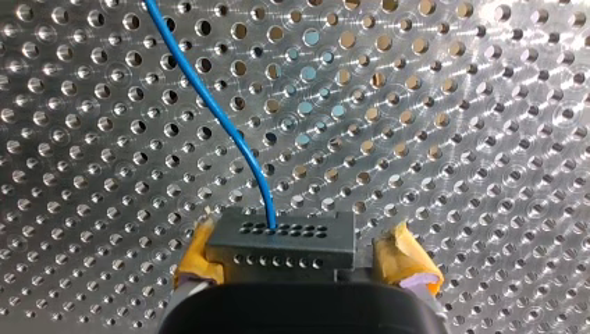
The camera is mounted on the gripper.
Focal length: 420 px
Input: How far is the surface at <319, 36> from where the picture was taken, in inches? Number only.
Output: 9.2
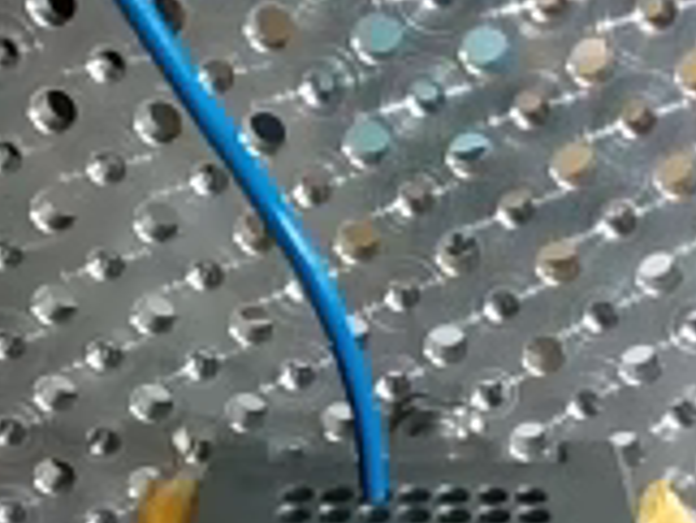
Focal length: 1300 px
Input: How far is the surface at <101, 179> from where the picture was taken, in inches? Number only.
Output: 10.2
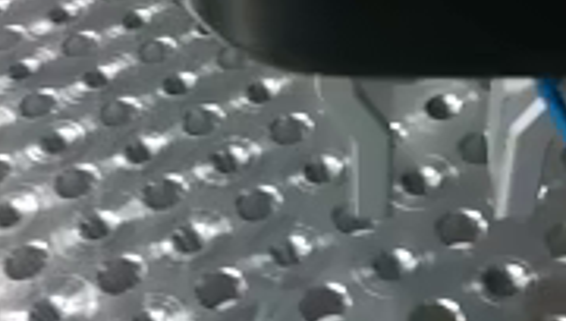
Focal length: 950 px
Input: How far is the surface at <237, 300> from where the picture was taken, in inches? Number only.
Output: 6.8
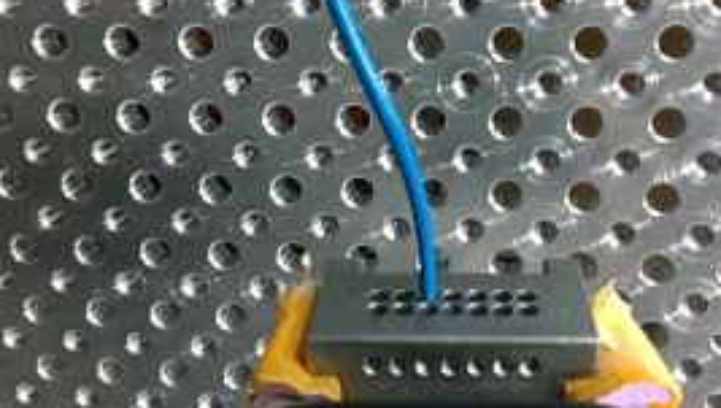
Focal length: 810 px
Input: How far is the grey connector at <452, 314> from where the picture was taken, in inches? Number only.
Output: 5.0
